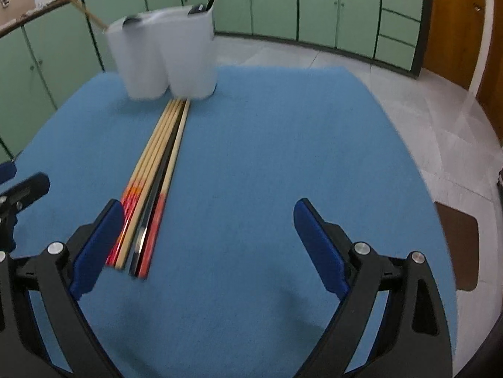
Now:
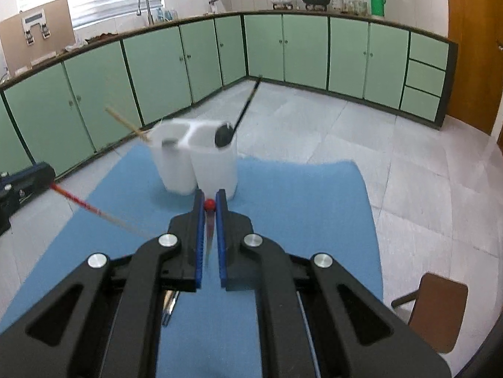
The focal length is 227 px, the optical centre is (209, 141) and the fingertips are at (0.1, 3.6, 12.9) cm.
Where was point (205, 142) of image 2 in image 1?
[175, 15]
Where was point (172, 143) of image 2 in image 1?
[136, 21]
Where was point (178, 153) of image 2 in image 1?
[143, 34]
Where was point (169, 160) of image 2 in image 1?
[132, 47]
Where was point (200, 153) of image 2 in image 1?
[171, 22]
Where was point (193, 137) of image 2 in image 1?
[161, 16]
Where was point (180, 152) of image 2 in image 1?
[146, 31]
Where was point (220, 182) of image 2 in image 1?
[198, 67]
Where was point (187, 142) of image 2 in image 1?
[153, 20]
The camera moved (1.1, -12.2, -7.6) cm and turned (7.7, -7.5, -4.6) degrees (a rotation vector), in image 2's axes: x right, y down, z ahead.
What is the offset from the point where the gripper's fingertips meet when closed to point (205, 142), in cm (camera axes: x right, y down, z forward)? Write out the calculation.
Match in image 1: (175, 15)
Lens distortion: too large to triangulate
Depth by eye ≈ 37.9 cm
Right of the camera = (x − centre x) × depth ÷ focal length = (205 − 209) × 37.9 ÷ 227 = -0.7 cm
Down from the camera = (y − centre y) × depth ÷ focal length = (142 − 141) × 37.9 ÷ 227 = 0.2 cm
From the fingertips = (right, down, depth) − fingertips = (-0.7, 0.2, 37.9) − (0.1, 3.6, 12.9) = (-0.8, -3.4, 25.0) cm
Would closing now pinch that exact spot? no
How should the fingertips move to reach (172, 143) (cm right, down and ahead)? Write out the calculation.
Match in image 1: (136, 21)
Lens distortion: too large to triangulate
Depth by eye ≈ 34.8 cm
Right of the camera = (x − centre x) × depth ÷ focal length = (172 − 209) × 34.8 ÷ 227 = -5.7 cm
Down from the camera = (y − centre y) × depth ÷ focal length = (143 − 141) × 34.8 ÷ 227 = 0.3 cm
From the fingertips = (right, down, depth) − fingertips = (-5.7, 0.3, 34.8) − (0.1, 3.6, 12.9) = (-5.8, -3.3, 21.9) cm
Would closing now pinch that exact spot? no
